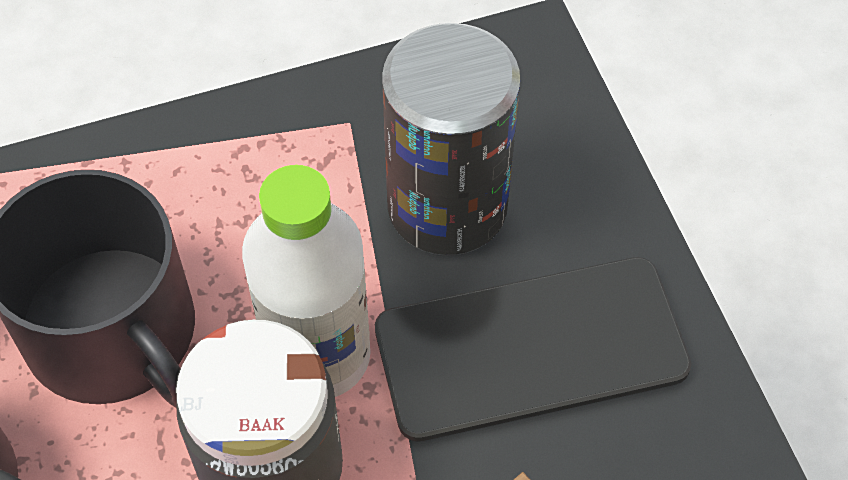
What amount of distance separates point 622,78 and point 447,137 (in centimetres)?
96.3

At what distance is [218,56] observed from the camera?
1597 millimetres

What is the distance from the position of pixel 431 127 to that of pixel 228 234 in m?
0.162

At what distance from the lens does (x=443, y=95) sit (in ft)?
2.150

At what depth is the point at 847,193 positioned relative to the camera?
59.16 inches

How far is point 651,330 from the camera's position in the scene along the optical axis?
719 millimetres

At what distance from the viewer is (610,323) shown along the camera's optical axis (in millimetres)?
721

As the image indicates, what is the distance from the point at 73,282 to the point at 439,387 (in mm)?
204

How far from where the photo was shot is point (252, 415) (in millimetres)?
598

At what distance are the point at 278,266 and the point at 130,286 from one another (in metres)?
0.159

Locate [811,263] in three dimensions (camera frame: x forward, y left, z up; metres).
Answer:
(1.458, -0.406, -0.025)

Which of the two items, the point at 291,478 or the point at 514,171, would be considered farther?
the point at 514,171

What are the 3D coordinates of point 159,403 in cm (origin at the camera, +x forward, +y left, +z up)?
(70.7, 13.4, -8.3)

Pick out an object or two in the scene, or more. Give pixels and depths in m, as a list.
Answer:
- can [449, 136]: 0.651 m
- mug [90, 277]: 0.740 m

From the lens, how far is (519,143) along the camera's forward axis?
2.589 feet

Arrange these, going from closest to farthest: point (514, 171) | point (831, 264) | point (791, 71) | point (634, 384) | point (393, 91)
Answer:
point (393, 91) → point (634, 384) → point (514, 171) → point (831, 264) → point (791, 71)

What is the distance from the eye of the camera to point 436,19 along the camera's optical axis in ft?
5.330

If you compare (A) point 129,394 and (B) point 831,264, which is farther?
(B) point 831,264
